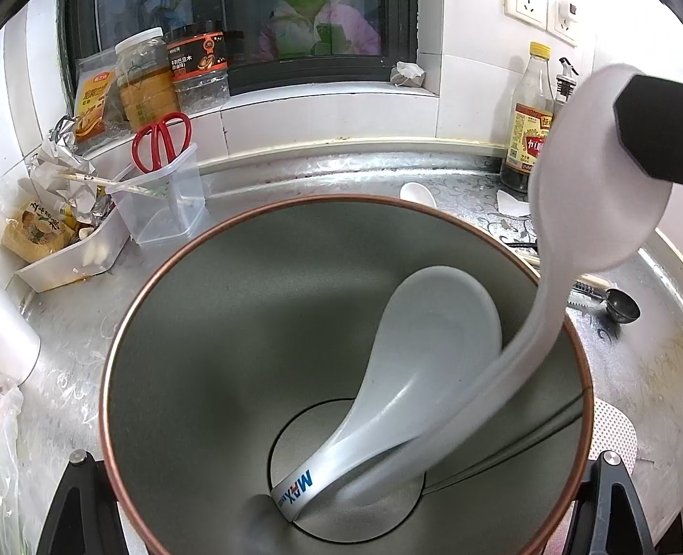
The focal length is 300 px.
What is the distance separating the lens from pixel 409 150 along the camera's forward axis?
0.388 m

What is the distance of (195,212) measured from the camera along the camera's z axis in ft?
1.074

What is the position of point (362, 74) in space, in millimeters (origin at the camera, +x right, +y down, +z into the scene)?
(32, -328, 392)

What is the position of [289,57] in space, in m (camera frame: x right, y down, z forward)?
(-0.081, -0.348, 0.364)

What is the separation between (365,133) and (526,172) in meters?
0.244

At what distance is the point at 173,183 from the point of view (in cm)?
26.6

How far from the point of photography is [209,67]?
0.280 meters

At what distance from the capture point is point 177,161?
25.7 centimetres

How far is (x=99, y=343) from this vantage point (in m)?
0.200

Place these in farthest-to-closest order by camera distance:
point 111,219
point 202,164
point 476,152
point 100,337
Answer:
point 476,152
point 202,164
point 111,219
point 100,337

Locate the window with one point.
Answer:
(248, 24)

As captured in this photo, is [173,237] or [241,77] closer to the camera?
[173,237]

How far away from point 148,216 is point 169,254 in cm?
5.6

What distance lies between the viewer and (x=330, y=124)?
35.9cm

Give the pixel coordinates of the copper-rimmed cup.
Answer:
(344,202)

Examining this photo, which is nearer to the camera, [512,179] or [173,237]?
[173,237]

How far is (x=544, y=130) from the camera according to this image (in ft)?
1.011

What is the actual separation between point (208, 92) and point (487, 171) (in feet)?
1.432

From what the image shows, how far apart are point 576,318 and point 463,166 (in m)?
0.297
